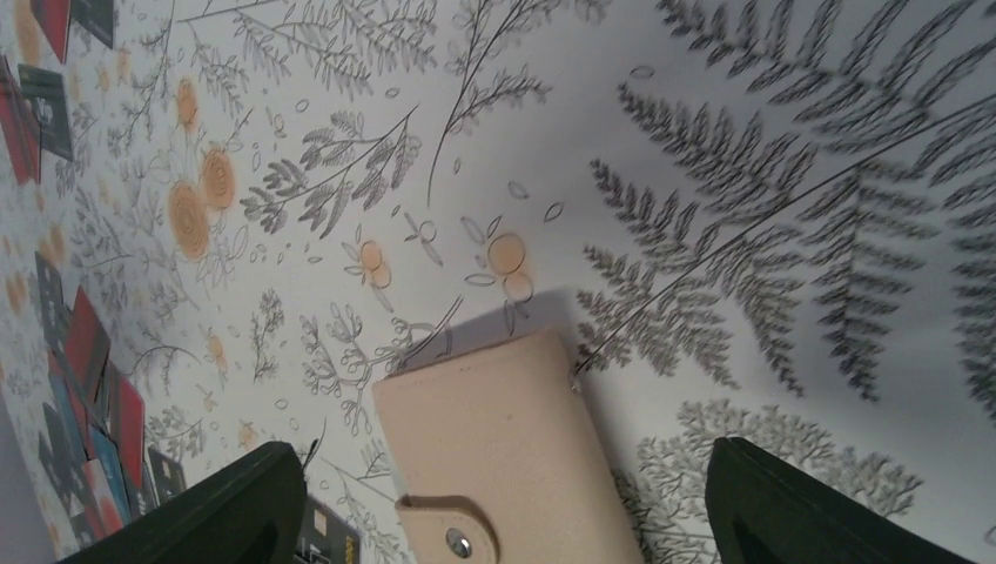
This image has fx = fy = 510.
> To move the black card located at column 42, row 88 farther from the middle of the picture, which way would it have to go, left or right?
Left
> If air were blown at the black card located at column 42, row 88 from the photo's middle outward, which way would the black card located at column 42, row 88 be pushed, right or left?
Left
